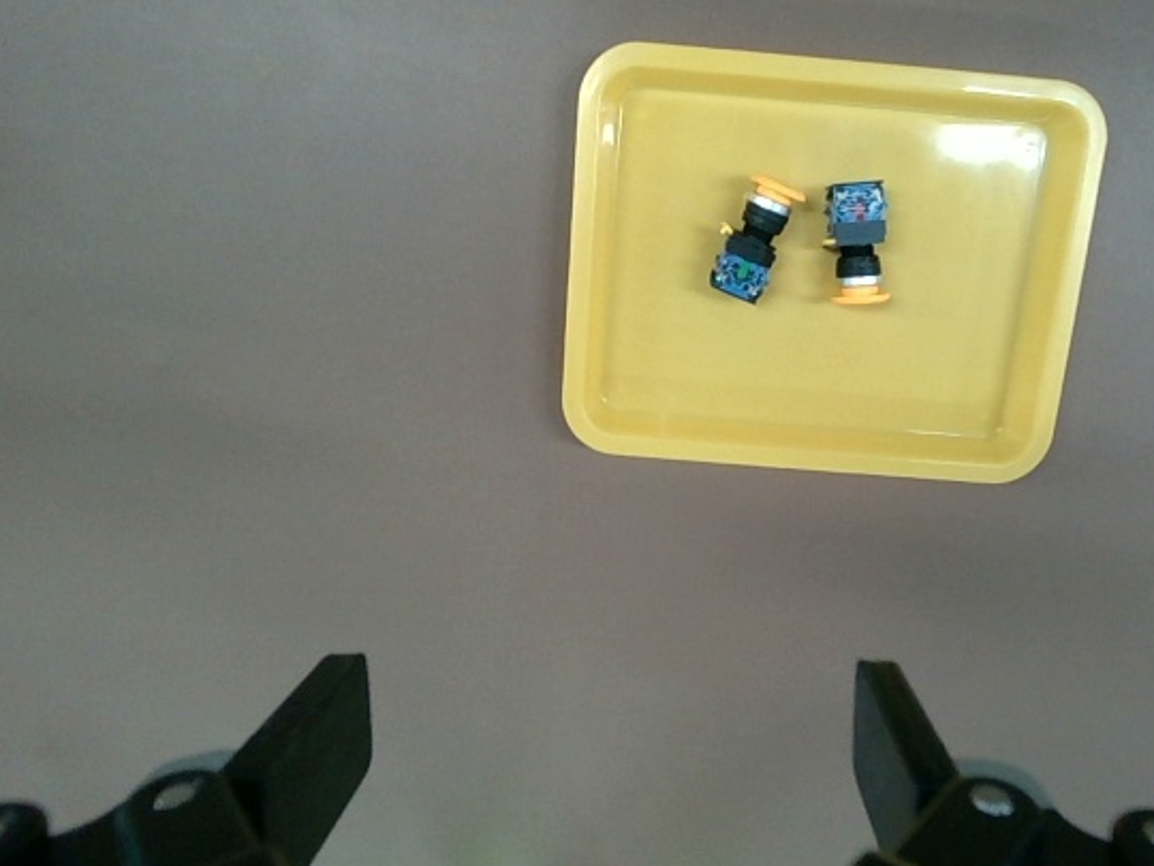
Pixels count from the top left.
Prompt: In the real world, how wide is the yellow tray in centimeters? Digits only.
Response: 33.3

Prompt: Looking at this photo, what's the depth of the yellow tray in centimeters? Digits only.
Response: 56.5

